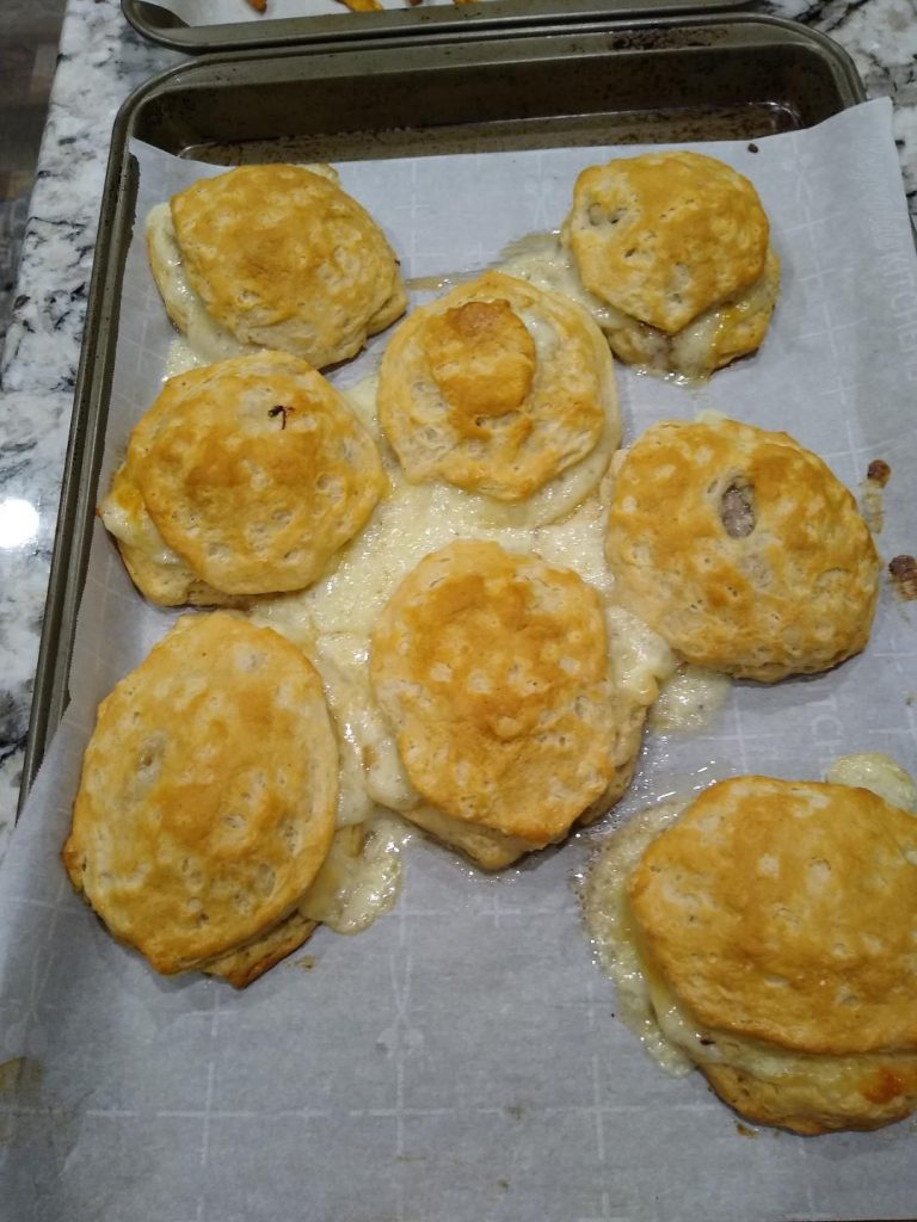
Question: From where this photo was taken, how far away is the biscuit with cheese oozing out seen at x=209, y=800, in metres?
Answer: 0.390 m

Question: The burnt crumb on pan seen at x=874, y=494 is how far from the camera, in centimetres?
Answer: 44.6 cm

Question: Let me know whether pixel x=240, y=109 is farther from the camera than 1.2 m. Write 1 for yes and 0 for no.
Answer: 0

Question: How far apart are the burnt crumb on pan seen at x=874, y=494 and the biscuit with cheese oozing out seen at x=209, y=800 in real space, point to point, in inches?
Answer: 9.4 in

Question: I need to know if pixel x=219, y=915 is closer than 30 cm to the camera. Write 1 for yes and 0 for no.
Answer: 0

